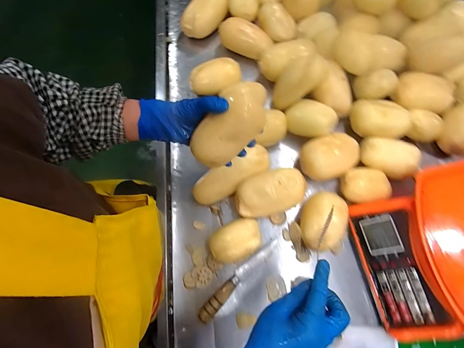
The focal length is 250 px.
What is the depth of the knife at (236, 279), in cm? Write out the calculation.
Edge pixels: (273, 238), (200, 320)
Real size across the view: about 21.1 cm
Size in pixels = sqrt((273 - 200)^2 + (320 - 238)^2) = 110 px
Depth = focal length * real size / size in pixels = 250 * 21.1 / 110 = 48.0 cm
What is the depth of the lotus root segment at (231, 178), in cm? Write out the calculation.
Edge pixels: (193, 197), (269, 155)
Real size across the view: about 17.8 cm
Size in pixels = sqrt((269 - 193)^2 + (197 - 155)^2) = 87 px
Depth = focal length * real size / size in pixels = 250 * 17.8 / 87 = 51.1 cm
